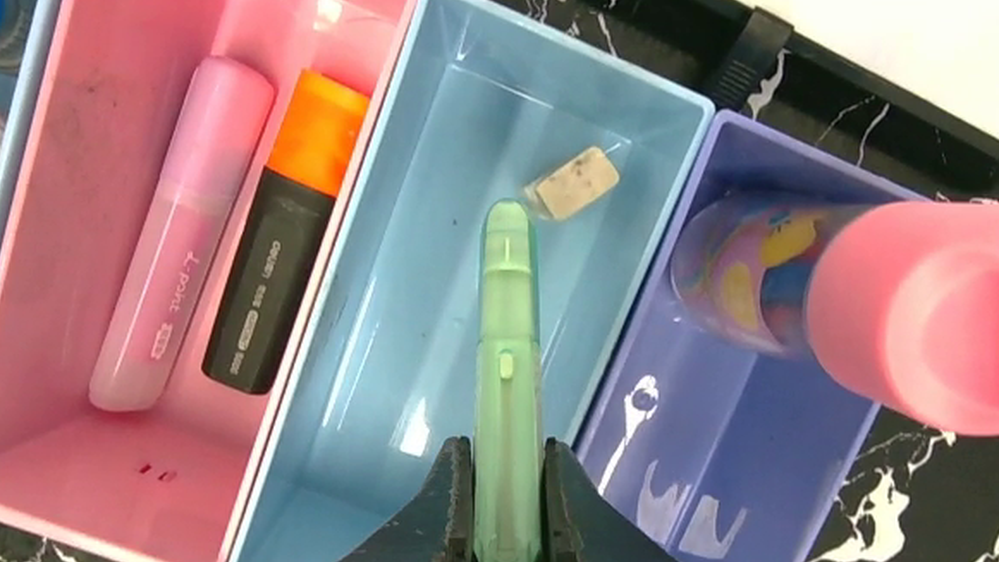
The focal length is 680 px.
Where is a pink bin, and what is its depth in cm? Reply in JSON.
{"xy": [133, 490], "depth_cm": 19.6}
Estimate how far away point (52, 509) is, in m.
0.17
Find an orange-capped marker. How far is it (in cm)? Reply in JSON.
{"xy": [298, 191], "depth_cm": 20.9}
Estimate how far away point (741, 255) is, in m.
0.18
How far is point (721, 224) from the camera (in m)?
0.20
